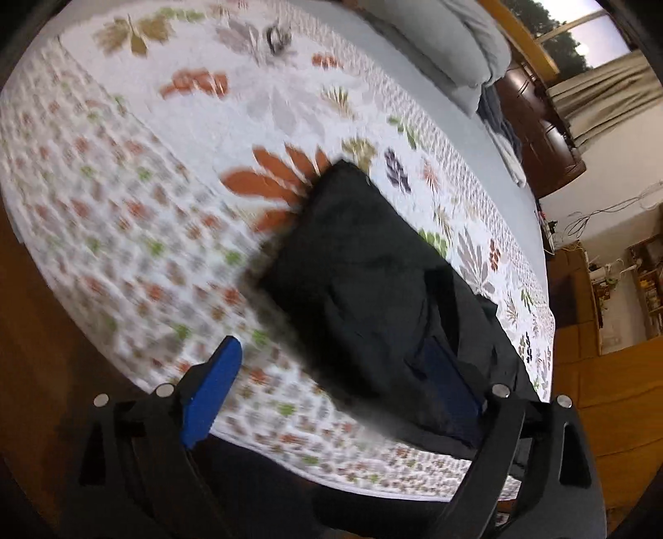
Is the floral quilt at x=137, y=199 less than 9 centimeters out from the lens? nope
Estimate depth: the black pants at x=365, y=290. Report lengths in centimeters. 19.7 centimeters
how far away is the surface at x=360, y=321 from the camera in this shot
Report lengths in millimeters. 184 millimeters
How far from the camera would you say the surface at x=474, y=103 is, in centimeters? 83.6 centimeters
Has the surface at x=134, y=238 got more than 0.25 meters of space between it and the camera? nope
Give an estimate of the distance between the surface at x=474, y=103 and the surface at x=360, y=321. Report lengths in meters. 1.211 meters
